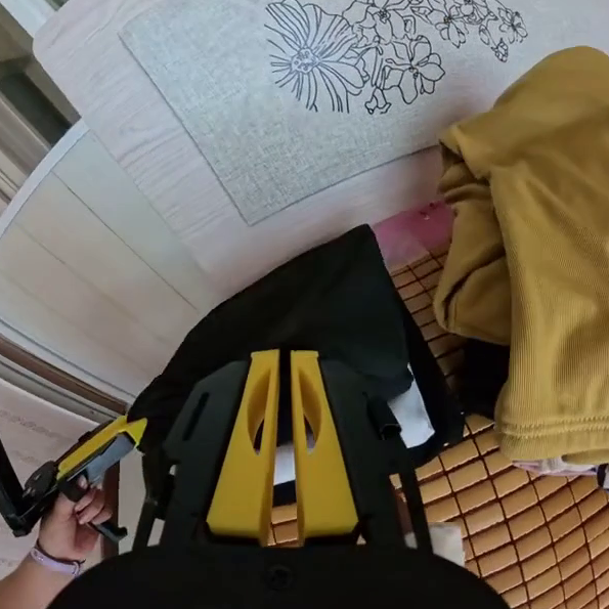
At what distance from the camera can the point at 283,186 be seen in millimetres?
358

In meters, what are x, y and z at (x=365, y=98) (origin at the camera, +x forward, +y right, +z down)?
(0.305, 0.078, -0.251)

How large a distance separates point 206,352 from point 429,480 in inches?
8.26

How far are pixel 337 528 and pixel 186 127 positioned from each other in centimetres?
37.2

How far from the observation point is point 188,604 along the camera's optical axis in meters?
0.03

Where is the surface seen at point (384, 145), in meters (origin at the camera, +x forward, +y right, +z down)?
(0.346, 0.105, -0.208)

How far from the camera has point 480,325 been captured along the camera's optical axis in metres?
0.18

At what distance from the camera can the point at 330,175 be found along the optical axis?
0.36 metres

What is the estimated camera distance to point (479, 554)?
0.449ft

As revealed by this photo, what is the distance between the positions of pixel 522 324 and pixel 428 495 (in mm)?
148

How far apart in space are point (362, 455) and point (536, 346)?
11.6 cm

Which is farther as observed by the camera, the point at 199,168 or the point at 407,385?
the point at 199,168

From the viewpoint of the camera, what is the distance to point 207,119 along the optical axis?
28.6cm

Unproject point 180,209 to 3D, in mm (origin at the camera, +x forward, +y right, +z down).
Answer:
(341, -154, -126)

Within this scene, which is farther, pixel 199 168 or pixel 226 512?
pixel 199 168

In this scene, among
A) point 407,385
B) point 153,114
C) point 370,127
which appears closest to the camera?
point 407,385

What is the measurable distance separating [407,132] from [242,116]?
0.677 feet

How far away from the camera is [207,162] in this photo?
31.7cm

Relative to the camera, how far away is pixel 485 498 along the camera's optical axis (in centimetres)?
16.4

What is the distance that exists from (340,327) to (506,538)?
0.680ft

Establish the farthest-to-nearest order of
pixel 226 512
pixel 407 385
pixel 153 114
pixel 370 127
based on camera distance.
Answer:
pixel 370 127, pixel 153 114, pixel 407 385, pixel 226 512

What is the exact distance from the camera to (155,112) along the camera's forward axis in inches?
10.36
